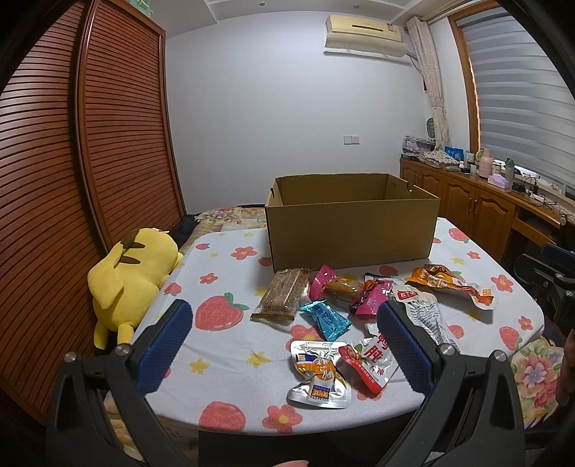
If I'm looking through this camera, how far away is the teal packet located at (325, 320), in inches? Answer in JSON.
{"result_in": 10.2}

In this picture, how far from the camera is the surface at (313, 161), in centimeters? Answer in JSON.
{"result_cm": 215.3}

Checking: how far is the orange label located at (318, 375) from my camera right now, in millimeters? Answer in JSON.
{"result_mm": 186}

